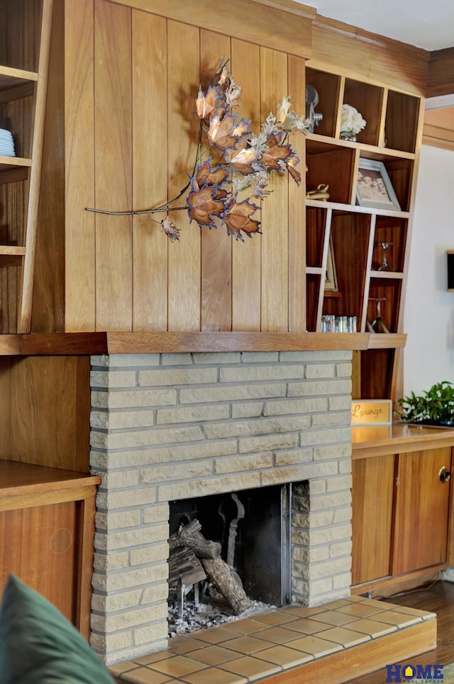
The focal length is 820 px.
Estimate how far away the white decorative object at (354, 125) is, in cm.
403.1
